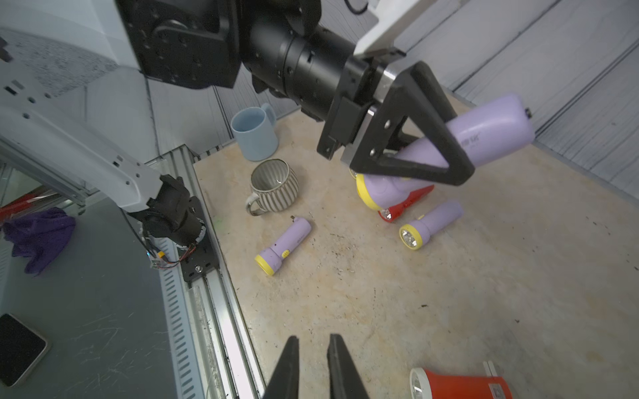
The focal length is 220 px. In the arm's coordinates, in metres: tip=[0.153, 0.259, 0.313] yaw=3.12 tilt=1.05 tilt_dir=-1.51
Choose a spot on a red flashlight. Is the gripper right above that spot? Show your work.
Red flashlight: at (459, 385)
Spot straight below the gripper: (344, 362)
Gap right in the picture ≈ 0.147 m
Gap up in the picture ≈ -0.023 m
Picture right, in the arm's axes = (cos(yaw), sin(yaw)) = (cos(3.12), sin(3.12)) = (-1.000, 0.022)
Picture up, in the arm's axes = (-sin(yaw), cos(yaw)) = (-0.022, -1.000)
Move = gap right × picture right + gap up × picture up = 0.147 × (-1.000, 0.022) + (-0.023) × (-0.022, -1.000) = (-0.146, 0.026) m
Goal = tip + move = (0.153, 0.259) + (-0.146, 0.026) = (0.007, 0.285) m
Length of the move = √((-0.146)² + 0.026²) = 0.148 m
Lined up (within 0.02 m)? 0.148 ≥ 0.02, so no
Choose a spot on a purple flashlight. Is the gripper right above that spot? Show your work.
Purple flashlight: at (494, 131)
Spot straight below the gripper: (344, 362)
Gap right in the picture ≈ 0.115 m
Gap up in the picture ≈ 0.113 m
Picture right, in the arm's axes = (cos(yaw), sin(yaw)) = (cos(3.12), sin(3.12)) = (-1.000, 0.022)
Picture up, in the arm's axes = (-sin(yaw), cos(yaw)) = (-0.022, -1.000)
Move = gap right × picture right + gap up × picture up = 0.115 × (-1.000, 0.022) + 0.113 × (-0.022, -1.000) = (-0.117, -0.110) m
Goal = tip + move = (0.153, 0.259) + (-0.117, -0.110) = (0.036, 0.149) m
Length of the move = √((-0.117)² + (-0.110)²) = 0.161 m
Lined up (within 0.02 m)? 0.161 ≥ 0.02, so no
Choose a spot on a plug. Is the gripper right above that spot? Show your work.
Plug: at (294, 218)
Spot straight below the gripper: (344, 362)
Gap right in the picture ≈ -0.089 m
Gap up in the picture ≈ 0.234 m
Picture right, in the arm's axes = (cos(yaw), sin(yaw)) = (cos(3.12), sin(3.12)) = (-1.000, 0.022)
Picture up, in the arm's axes = (-sin(yaw), cos(yaw)) = (-0.022, -1.000)
Move = gap right × picture right + gap up × picture up = -0.089 × (-1.000, 0.022) + 0.234 × (-0.022, -1.000) = (0.084, -0.236) m
Goal = tip + move = (0.153, 0.259) + (0.084, -0.236) = (0.237, 0.023) m
Length of the move = √(0.084² + (-0.236)²) = 0.251 m
Lined up (within 0.02 m)? 0.251 ≥ 0.02, so no
